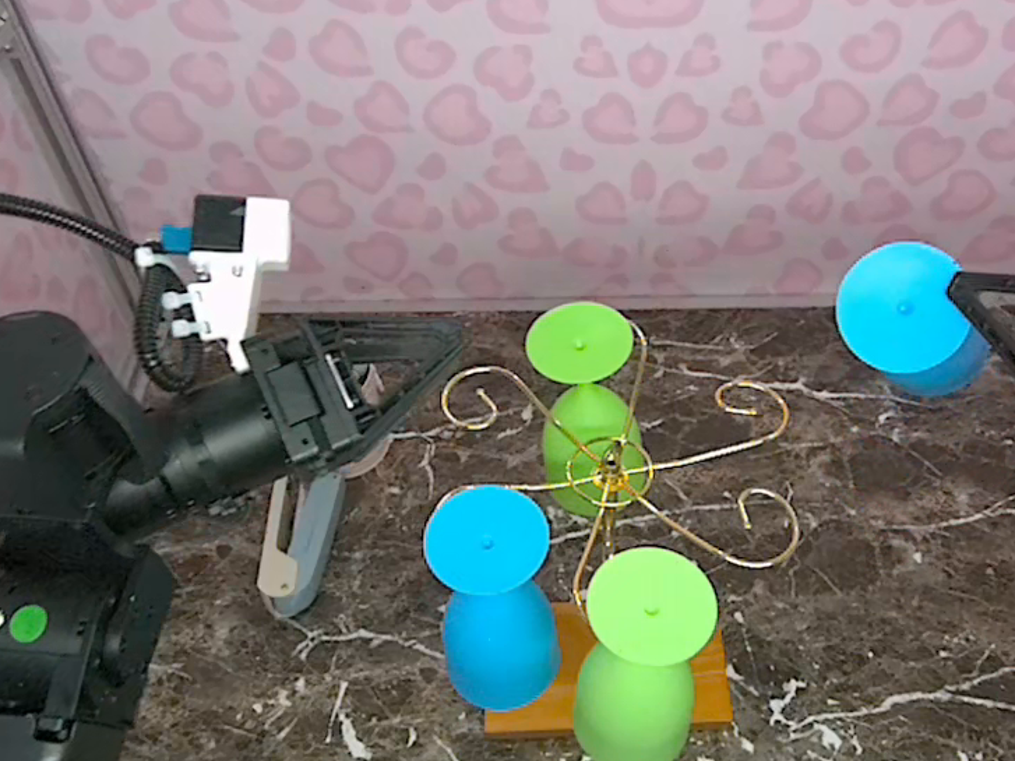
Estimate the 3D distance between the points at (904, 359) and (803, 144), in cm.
55.8
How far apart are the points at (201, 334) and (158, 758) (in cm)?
54.5
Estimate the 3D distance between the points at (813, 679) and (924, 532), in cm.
20.0
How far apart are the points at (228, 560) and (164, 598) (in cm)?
57.4
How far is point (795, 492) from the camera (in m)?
1.063
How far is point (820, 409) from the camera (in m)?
1.129
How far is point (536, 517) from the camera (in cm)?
64.0
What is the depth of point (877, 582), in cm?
99.7
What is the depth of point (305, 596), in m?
0.963
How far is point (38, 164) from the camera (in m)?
1.054
